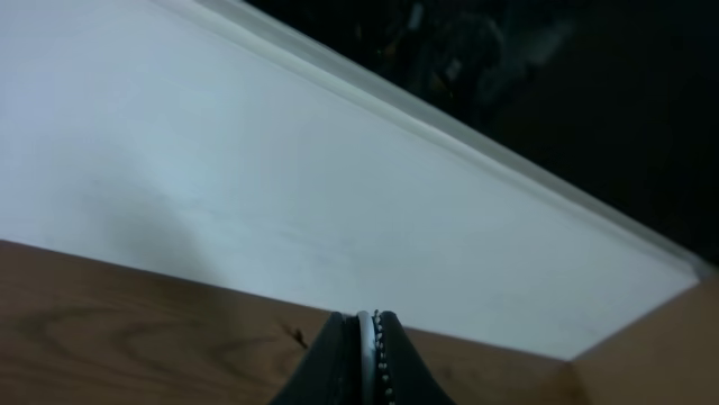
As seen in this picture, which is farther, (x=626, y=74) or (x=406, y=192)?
(x=626, y=74)

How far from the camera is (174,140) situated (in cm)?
39.4

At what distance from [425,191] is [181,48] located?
325mm

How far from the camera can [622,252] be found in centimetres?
66.3

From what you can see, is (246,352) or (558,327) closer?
(246,352)

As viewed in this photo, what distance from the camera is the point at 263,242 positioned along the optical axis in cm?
51.2

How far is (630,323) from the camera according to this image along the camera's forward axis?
0.850 m

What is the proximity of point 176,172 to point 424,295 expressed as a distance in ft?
1.465

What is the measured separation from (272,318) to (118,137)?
33.2 cm

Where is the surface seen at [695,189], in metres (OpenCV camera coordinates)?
(0.658, -0.026, 0.713)

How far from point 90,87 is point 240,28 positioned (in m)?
0.157

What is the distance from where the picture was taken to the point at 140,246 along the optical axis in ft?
1.589

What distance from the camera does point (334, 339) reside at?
7.6 cm

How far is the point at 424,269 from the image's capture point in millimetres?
604

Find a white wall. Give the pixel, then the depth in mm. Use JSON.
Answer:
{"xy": [281, 203], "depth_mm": 472}

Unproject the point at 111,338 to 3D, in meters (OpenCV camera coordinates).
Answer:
(-0.299, 0.161, 0.431)

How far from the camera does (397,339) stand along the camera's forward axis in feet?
0.249

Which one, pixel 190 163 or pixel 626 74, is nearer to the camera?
pixel 190 163

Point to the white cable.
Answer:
[365,359]
